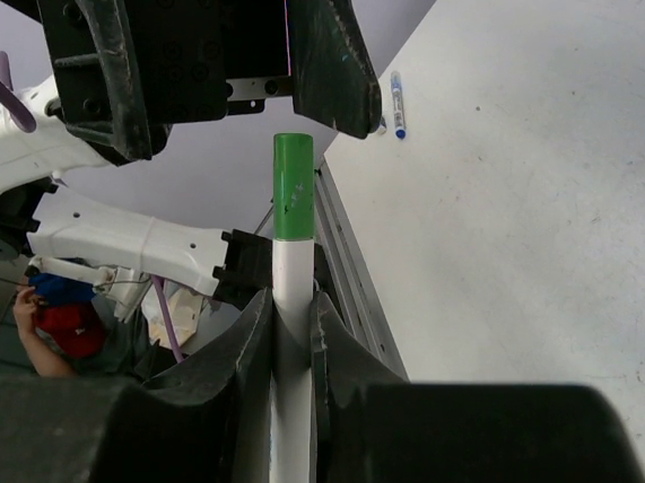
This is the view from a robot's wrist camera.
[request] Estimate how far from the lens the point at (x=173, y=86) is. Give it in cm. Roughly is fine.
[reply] Around 17 cm.
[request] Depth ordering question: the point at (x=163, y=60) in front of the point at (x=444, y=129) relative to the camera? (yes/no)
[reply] Yes.
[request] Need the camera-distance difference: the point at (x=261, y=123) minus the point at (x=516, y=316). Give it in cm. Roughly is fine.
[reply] by 40 cm
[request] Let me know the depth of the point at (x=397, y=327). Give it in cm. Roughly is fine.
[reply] Approximately 45 cm.
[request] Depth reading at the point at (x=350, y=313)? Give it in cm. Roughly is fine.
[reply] It's roughly 52 cm from the lens.
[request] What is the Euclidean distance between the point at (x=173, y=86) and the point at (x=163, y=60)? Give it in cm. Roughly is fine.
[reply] ~1 cm
